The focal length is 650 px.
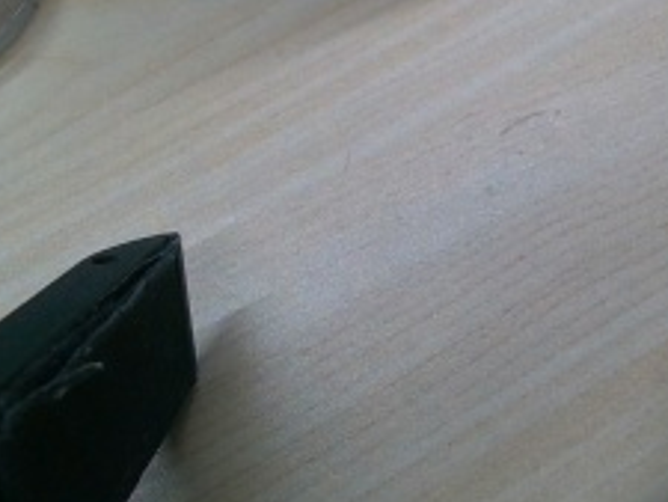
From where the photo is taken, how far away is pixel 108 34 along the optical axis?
0.446ft

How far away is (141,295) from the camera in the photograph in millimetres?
79

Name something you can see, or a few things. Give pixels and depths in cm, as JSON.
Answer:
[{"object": "brown tray", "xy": [4, 1], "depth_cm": 13.7}]

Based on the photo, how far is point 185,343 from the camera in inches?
3.64

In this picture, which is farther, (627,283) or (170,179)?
(170,179)

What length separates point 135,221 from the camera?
117mm

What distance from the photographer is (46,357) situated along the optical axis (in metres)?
0.066

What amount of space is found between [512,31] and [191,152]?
0.065 m

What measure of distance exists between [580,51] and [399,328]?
65 millimetres

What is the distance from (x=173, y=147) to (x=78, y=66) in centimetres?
2.9

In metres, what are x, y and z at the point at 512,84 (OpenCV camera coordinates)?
(0.033, -0.031, 0.117)

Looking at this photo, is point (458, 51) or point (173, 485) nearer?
point (173, 485)

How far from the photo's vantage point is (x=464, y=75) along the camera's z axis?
11.9 cm

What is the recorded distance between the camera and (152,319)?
8.1 centimetres

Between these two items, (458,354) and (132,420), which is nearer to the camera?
(132,420)

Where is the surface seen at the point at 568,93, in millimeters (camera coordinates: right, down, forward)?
(44, -29, 114)

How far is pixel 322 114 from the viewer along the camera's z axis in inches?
4.74

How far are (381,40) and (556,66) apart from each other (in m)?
0.035
